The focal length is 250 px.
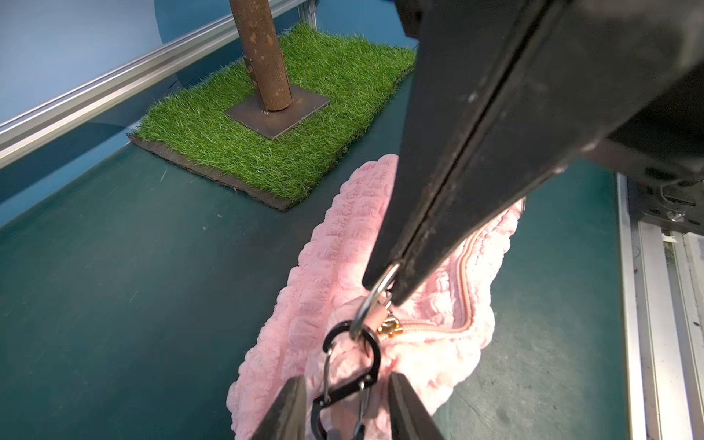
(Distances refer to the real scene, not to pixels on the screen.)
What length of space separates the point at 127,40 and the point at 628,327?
701 mm

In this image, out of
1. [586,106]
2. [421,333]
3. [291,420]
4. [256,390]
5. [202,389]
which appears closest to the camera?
[586,106]

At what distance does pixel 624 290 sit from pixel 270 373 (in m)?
0.336

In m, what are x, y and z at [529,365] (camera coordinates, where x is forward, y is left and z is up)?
(0.211, -0.156, -0.106)

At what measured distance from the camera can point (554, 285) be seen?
0.814 feet

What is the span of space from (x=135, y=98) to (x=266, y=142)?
23.5 centimetres

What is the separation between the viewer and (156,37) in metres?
0.391

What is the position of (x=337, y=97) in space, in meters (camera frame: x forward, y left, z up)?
(0.417, 0.018, 0.215)

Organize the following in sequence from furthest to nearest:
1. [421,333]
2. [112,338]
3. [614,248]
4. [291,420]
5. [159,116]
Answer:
[159,116] → [614,248] → [112,338] → [421,333] → [291,420]

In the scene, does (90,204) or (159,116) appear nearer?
(90,204)

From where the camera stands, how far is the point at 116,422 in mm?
196

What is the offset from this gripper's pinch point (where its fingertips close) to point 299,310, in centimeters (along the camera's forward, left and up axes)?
(5.2, 2.9, 0.7)

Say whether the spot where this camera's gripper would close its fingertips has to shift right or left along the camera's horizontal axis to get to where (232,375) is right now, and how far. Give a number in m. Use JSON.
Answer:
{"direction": "left", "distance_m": 0.099}

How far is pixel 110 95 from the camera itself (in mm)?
361

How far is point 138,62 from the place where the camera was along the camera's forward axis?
37.5cm

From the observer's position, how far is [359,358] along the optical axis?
92 mm

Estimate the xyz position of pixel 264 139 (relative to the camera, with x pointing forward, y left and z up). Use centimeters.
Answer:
(36.4, 12.5, 12.9)

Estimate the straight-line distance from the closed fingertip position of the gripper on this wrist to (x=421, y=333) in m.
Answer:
0.036

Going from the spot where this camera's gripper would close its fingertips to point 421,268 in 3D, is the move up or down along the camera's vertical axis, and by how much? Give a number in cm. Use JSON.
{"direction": "up", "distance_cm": 4.0}

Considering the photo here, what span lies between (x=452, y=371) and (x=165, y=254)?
0.305 metres

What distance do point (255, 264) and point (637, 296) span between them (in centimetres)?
38.7

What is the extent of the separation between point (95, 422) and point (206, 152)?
297 millimetres

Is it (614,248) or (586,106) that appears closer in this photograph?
(586,106)

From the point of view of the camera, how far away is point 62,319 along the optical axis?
24.1 cm

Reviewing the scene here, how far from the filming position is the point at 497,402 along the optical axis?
0.650 feet

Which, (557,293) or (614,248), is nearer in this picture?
(557,293)

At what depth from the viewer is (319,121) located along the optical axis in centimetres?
38.4
